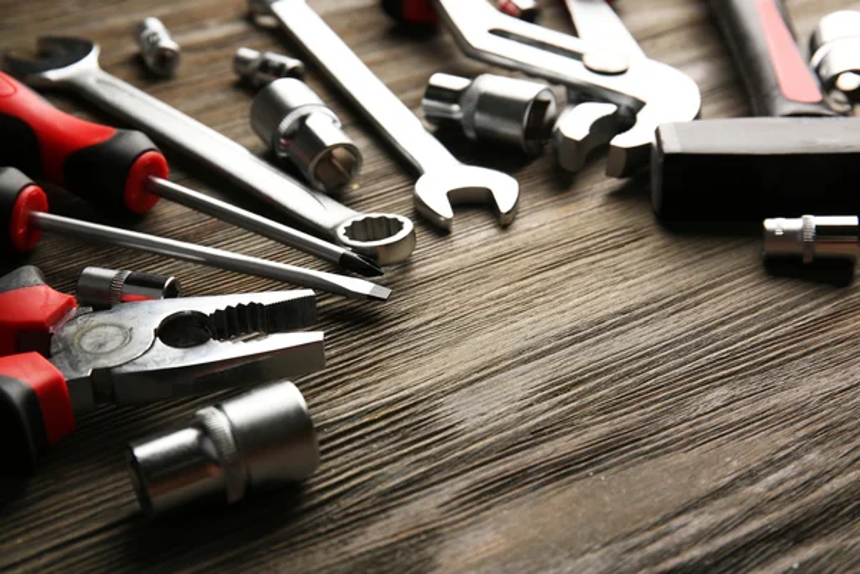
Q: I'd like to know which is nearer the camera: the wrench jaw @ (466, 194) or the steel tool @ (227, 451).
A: steel tool
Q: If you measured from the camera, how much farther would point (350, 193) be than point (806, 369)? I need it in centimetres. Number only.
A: 7.1
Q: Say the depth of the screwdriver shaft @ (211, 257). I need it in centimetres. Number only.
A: 41.3
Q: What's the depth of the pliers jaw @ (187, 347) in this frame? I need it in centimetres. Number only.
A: 37.5
